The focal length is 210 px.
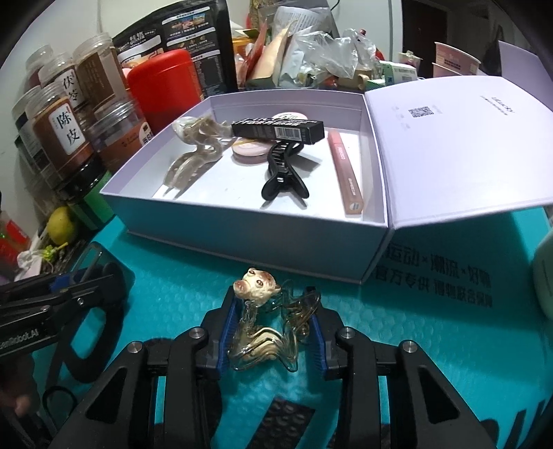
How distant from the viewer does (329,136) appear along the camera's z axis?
0.737 ft

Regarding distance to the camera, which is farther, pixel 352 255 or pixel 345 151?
pixel 345 151

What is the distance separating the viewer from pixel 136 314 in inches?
5.23

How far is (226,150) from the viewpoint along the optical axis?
0.813 ft

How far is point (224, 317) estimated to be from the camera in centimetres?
8.8

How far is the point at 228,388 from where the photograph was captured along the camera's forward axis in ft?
0.324

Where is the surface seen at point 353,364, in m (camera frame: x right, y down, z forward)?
(0.028, 0.045, 0.060)

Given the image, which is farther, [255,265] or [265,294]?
[255,265]

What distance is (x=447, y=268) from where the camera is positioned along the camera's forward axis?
0.122 meters

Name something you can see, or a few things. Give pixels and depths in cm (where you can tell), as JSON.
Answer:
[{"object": "black barcode box", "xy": [280, 129], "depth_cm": 19.2}, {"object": "pink compact", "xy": [249, 150], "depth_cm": 21.5}, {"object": "open white box", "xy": [242, 238], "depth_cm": 12.5}, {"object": "pink tube", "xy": [346, 172], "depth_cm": 17.5}, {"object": "box lid", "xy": [460, 145]}, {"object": "red canister", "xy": [162, 86], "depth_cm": 19.9}]

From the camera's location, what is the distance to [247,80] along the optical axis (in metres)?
0.304

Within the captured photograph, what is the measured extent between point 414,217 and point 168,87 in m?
0.299

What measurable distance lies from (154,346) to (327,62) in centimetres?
42.1

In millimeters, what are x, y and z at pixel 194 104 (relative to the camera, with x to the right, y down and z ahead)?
(-110, -186, 245)

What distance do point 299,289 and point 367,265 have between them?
0.046 metres

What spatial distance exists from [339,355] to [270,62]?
15.82 inches

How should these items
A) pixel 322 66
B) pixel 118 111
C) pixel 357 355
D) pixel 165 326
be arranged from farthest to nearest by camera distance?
pixel 322 66 → pixel 118 111 → pixel 165 326 → pixel 357 355

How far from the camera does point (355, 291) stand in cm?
12.7
